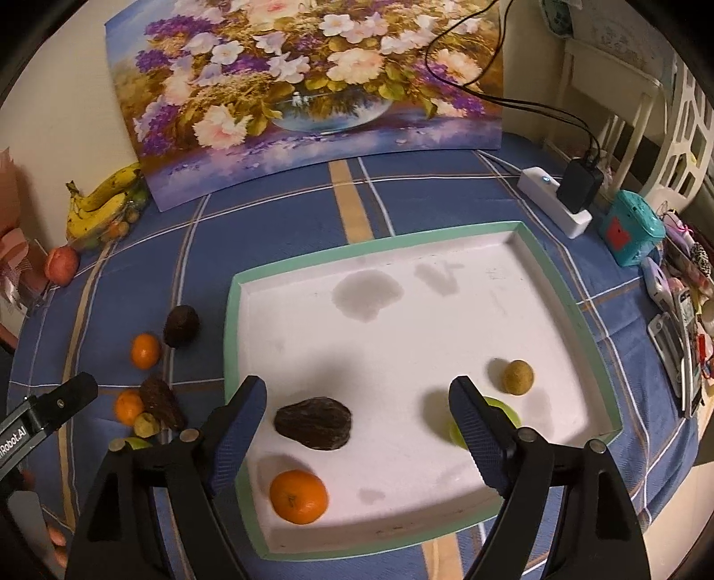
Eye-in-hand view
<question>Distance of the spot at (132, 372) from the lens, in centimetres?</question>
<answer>Approx. 21.1 cm.</answer>
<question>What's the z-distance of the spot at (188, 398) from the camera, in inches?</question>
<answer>Approx. 7.8 in.</answer>
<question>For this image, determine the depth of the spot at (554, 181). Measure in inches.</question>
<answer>Approx. 11.0 in.</answer>
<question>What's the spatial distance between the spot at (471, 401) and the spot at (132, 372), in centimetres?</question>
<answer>Approx. 30.5 cm.</answer>
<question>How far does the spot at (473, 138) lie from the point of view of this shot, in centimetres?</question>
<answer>Approx. 34.9 cm.</answer>
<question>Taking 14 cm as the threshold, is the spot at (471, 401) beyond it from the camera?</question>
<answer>No.</answer>
